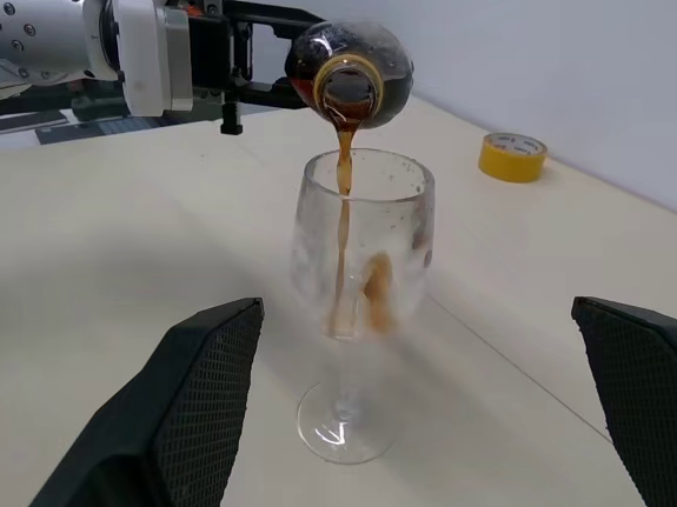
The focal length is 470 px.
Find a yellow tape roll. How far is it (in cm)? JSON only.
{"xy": [512, 157], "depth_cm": 59.4}
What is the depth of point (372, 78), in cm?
20.0
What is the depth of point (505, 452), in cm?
29.6
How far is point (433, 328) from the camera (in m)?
0.38
